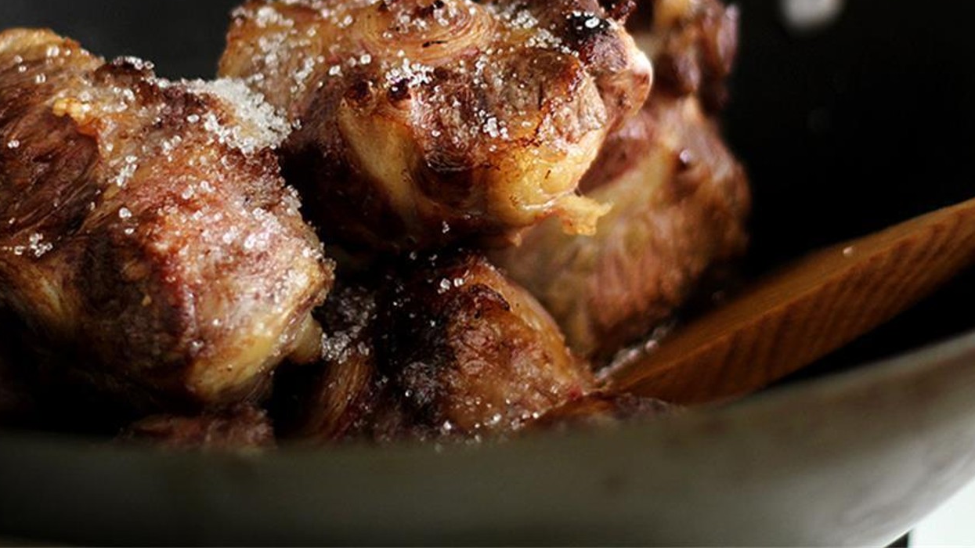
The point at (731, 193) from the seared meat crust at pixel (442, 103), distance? It's about 0.093 m.
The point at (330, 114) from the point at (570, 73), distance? It's about 0.041 m.
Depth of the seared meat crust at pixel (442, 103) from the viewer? About 0.319 m from the camera.
